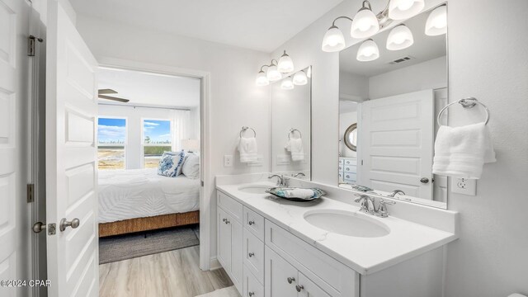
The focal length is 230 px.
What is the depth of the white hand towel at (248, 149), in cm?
234.8
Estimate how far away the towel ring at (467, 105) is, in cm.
104.1
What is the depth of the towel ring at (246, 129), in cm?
245.3
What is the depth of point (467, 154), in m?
0.952
